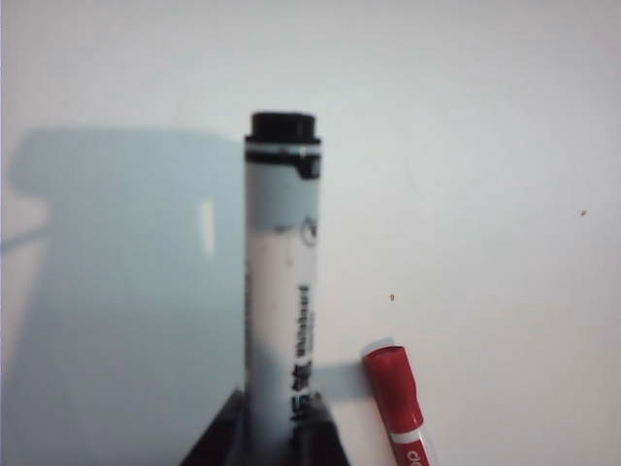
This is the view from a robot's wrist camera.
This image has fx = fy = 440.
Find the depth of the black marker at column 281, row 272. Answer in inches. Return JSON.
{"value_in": 3.3}

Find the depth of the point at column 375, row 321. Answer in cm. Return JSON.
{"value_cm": 19.1}

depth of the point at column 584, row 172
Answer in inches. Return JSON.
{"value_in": 9.2}

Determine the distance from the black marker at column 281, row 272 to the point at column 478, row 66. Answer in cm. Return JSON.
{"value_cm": 18.9}

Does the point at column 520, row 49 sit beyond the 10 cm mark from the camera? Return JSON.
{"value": true}

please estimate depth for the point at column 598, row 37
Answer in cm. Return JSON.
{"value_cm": 24.9}

